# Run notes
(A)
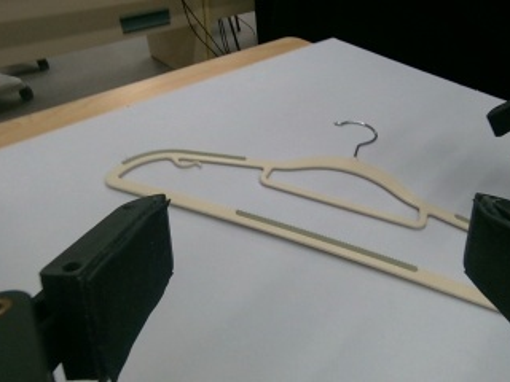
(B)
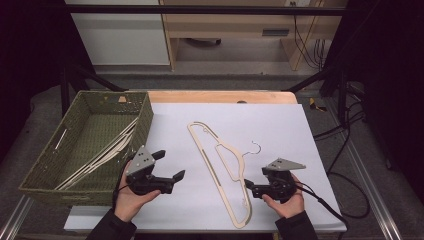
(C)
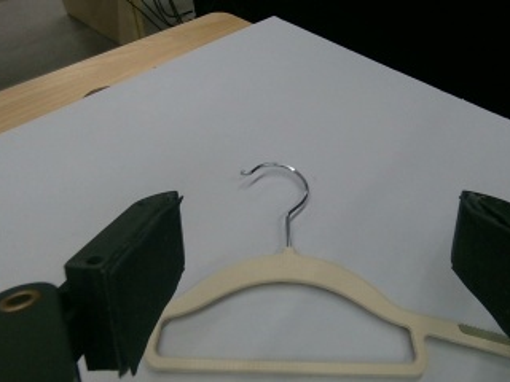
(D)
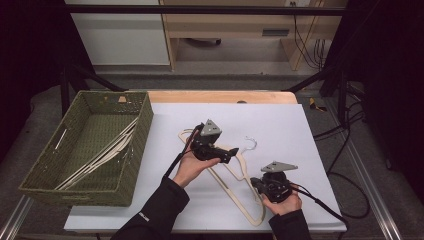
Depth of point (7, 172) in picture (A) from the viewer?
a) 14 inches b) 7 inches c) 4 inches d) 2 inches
a
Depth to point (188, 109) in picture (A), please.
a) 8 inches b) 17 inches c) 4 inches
b
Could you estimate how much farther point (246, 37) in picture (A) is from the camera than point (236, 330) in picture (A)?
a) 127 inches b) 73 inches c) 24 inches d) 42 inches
b
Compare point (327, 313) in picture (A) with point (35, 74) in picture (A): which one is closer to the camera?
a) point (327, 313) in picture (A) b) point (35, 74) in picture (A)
a
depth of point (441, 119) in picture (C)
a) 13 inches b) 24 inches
a
